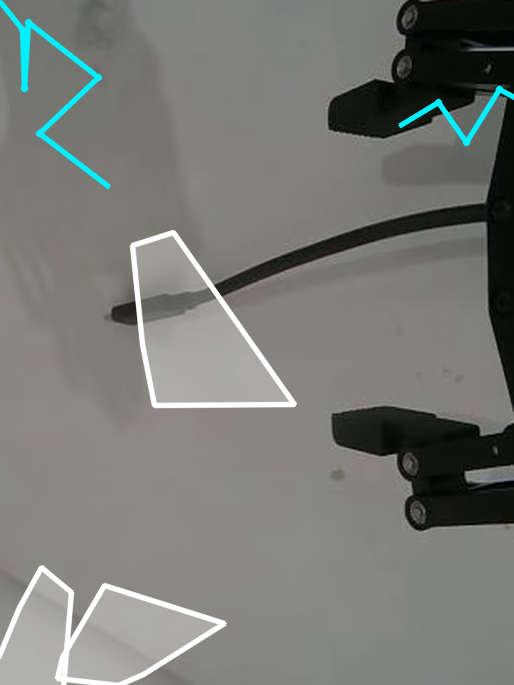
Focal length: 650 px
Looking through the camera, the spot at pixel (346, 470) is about 24.6 centimetres away.
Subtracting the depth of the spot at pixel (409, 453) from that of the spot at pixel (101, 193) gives 9.5 centimetres.
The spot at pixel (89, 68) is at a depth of 22.4 centimetres.
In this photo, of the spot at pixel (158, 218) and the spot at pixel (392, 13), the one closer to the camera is the spot at pixel (392, 13).
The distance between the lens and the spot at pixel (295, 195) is 20.8 centimetres.
